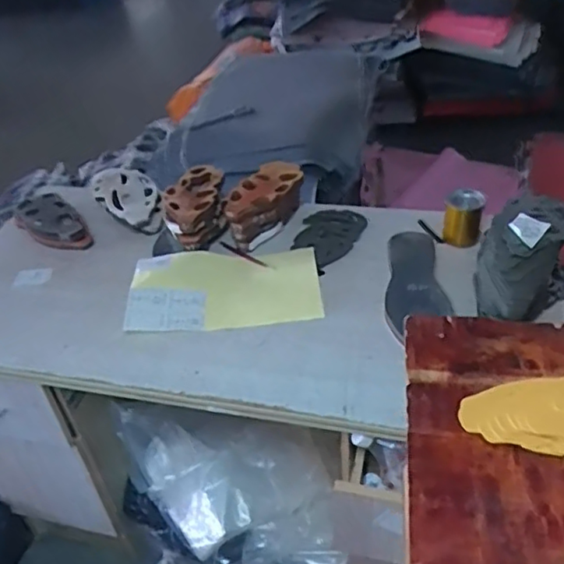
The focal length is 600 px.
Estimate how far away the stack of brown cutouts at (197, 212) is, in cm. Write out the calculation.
Opposite edges: (195, 166), (195, 250)
True span ≈ 17.3 cm
Span in pixels = 250 − 166 = 84 px
Distance from the camera = focal length × true span / span in pixels = 600 × 17.3 / 84 = 123.6 cm
